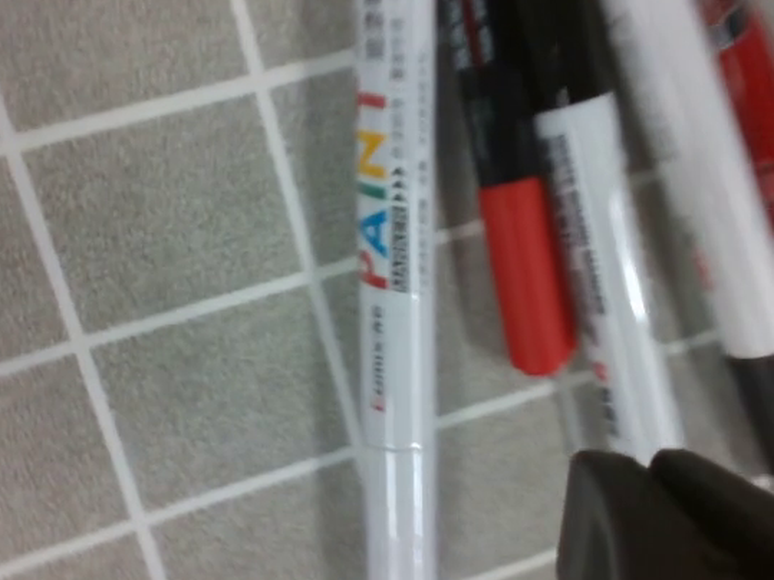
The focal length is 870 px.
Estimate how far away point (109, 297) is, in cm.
16.9
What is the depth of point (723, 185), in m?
0.17
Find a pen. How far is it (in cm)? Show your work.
Pixel: (491, 58)
Endpoints: (479, 180), (541, 169)
Size in pixels = √((541 - 479)² + (180 - 169)²) = 63 px
Real size ≈ 1.2 cm
Distance from the camera = focal length · real size / size in pixels = 870 · 1.2 / 63 = 16.6 cm
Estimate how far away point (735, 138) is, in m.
0.17
